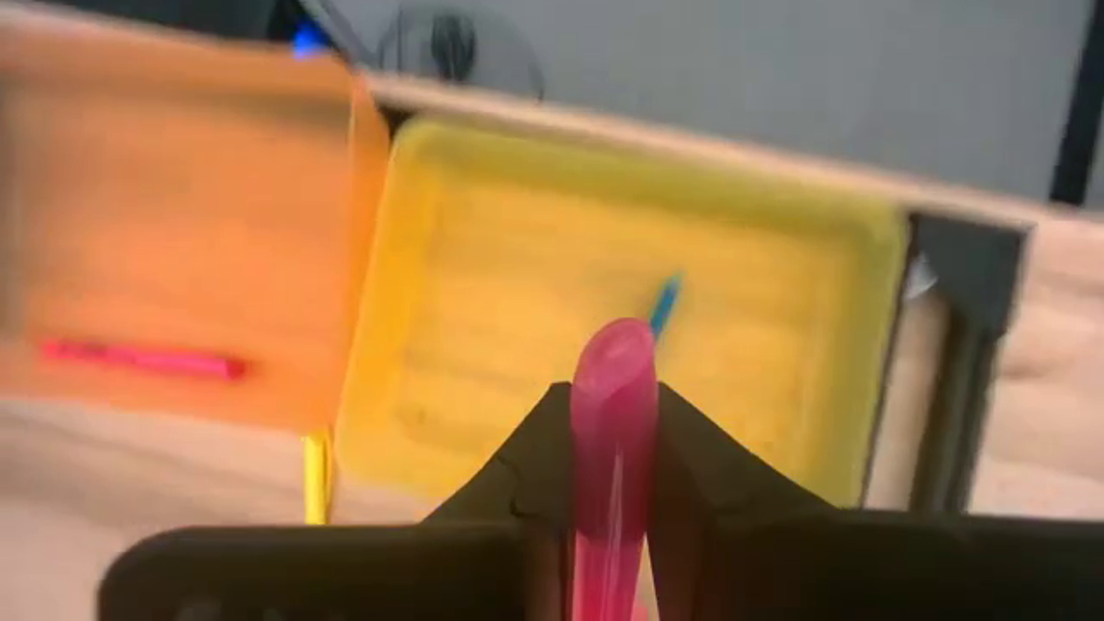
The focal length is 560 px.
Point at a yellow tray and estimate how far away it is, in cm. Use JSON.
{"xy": [539, 232], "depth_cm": 34.3}
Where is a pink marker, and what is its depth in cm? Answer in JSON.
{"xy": [185, 363], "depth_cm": 34.9}
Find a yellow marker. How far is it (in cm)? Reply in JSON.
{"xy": [319, 440], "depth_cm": 34.2}
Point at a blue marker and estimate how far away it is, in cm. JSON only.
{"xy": [664, 304], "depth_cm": 33.2}
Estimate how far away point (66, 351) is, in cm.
35.5
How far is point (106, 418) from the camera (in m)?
0.354
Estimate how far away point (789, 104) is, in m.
1.176
